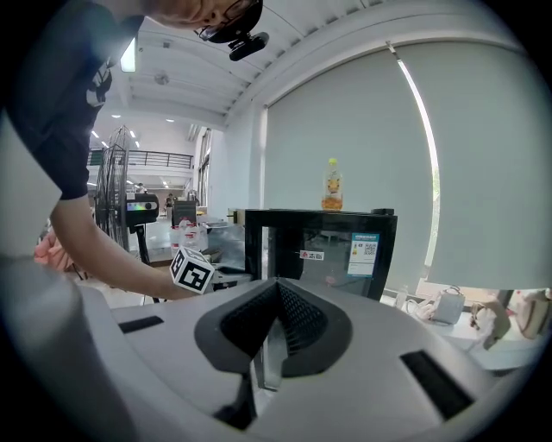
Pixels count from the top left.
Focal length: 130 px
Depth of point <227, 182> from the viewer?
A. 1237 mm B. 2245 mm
B
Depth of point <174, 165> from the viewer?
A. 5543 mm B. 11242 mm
A
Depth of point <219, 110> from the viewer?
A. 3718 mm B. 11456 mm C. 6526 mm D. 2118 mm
D
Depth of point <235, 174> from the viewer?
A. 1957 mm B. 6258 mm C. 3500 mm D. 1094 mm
A
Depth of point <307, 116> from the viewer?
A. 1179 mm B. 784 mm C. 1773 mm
A
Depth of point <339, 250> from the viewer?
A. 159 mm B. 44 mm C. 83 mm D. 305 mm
D
